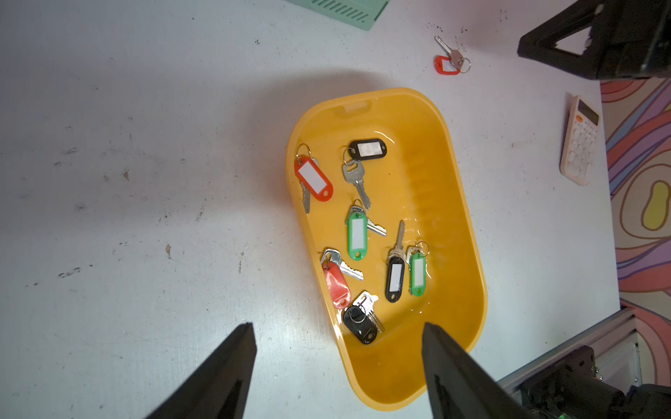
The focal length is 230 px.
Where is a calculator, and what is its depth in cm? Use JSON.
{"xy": [580, 140], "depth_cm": 42.6}
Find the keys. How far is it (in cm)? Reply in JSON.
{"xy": [358, 183], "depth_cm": 25.5}
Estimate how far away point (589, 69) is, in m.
0.20
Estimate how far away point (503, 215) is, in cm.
35.4
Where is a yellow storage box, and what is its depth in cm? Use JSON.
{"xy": [449, 181], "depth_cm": 23.7}
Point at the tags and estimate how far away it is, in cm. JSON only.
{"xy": [312, 180], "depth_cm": 23.4}
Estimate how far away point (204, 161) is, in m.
0.20
